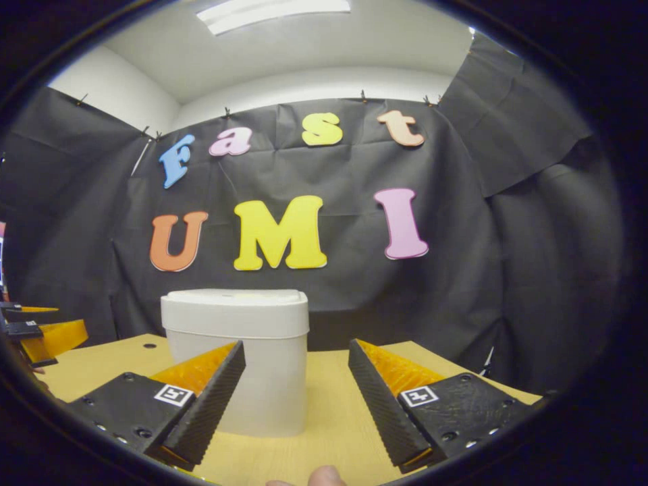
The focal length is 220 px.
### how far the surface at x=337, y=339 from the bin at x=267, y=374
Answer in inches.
About 21.4 inches

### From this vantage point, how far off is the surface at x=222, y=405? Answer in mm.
About 71 millimeters

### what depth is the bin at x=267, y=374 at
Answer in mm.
About 217 millimeters

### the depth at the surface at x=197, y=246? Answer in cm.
About 78.3 centimeters

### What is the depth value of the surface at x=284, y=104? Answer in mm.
About 979 millimeters

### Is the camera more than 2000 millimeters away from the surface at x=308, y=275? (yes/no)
No

